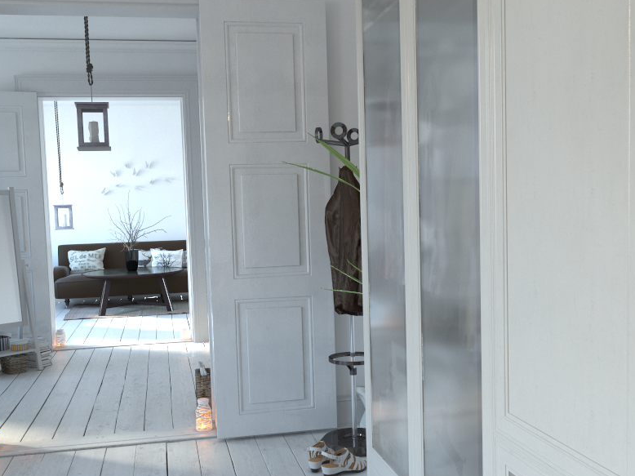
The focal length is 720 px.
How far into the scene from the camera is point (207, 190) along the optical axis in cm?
380

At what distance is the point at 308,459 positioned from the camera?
3.57 meters

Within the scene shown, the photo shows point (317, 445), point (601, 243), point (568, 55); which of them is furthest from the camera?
point (317, 445)

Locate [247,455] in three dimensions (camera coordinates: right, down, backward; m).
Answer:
(-0.36, 1.11, -3.65)

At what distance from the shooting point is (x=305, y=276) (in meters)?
3.93

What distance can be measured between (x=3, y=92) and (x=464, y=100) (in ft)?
14.3

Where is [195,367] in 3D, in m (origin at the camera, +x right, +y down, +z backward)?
(-0.98, 1.04, -5.77)

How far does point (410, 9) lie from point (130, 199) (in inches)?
362

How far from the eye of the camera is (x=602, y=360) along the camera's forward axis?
1.11 metres

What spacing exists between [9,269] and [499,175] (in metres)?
5.25

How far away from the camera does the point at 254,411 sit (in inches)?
153

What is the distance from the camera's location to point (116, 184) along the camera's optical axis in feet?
34.6

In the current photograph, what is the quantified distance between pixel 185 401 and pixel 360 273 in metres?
1.84

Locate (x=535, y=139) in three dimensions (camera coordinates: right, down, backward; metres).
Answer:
(0.38, -0.17, -1.29)

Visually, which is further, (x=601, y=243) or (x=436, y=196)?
(x=436, y=196)

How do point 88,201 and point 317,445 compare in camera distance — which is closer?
point 317,445

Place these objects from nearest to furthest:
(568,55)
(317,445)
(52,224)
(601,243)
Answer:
(601,243) < (568,55) < (317,445) < (52,224)

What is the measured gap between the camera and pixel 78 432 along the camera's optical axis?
4.11m

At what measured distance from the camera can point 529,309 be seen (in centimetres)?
133

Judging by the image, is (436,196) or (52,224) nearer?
(436,196)

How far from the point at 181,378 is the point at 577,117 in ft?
15.2

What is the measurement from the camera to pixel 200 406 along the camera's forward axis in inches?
159

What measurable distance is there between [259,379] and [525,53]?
288 cm
